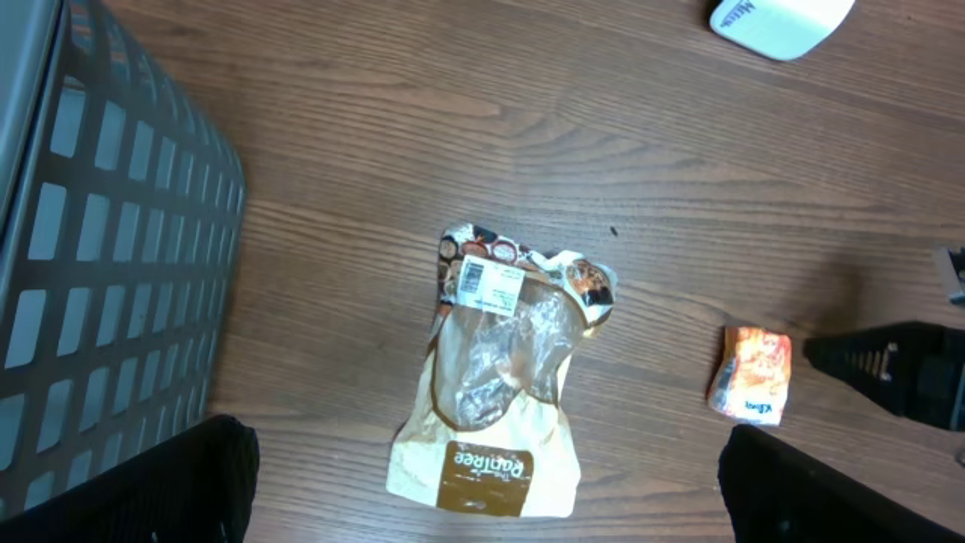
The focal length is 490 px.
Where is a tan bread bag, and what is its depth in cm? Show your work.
Pixel: (484, 454)
Edges: (474, 512), (535, 252)
Apparent size = sqrt((535 - 474)^2 + (512 - 252)^2) = 267 px
True size ≈ 21.0 cm
Depth = focal length * true size / apparent size = 490 * 21.0 / 267 = 38.5 cm
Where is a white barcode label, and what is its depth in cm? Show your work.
Pixel: (490, 279)
Edges: (460, 278), (517, 293)
Apparent size = sqrt((517 - 460)^2 + (293 - 278)^2) = 59 px
True size ≈ 4.6 cm
Depth = focal length * true size / apparent size = 490 * 4.6 / 59 = 38.2 cm
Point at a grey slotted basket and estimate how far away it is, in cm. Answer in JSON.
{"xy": [122, 187], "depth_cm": 20.7}
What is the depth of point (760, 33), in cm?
40.5
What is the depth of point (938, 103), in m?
0.45
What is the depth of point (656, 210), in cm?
42.2
